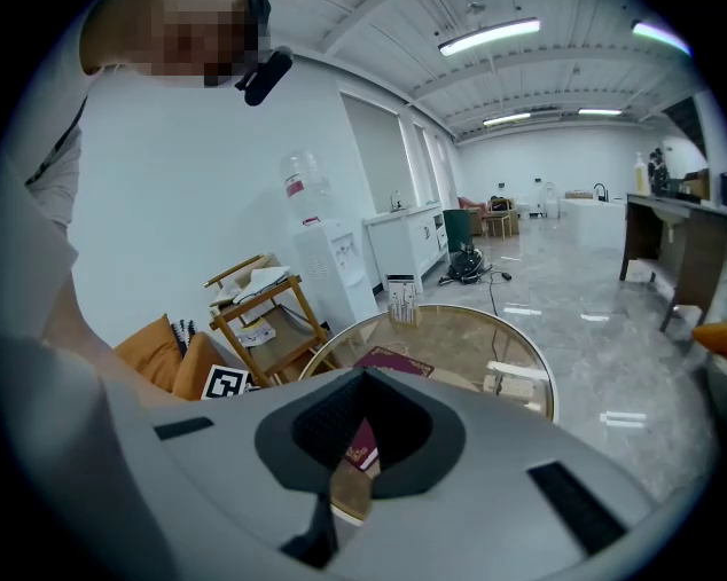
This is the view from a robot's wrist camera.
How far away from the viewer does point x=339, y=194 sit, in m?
It's 1.47 meters away.
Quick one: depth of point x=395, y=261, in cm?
It's 169 centimeters away.
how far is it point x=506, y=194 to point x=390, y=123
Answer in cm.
About 390 centimeters, straight-line.
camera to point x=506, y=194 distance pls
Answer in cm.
About 364 centimeters from the camera.
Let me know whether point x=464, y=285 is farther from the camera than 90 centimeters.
Yes
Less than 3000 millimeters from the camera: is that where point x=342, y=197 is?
Yes
